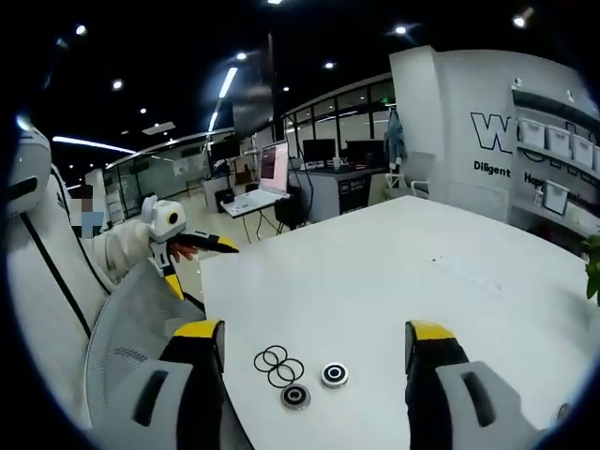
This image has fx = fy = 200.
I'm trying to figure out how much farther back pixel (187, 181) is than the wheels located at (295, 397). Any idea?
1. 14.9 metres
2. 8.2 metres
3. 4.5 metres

3

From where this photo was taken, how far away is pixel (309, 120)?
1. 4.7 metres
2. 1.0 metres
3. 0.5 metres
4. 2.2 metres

1

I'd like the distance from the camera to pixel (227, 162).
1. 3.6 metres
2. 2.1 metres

1

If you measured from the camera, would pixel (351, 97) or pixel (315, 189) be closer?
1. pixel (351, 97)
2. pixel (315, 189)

2

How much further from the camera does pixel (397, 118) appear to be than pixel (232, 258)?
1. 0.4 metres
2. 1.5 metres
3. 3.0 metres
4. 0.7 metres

2

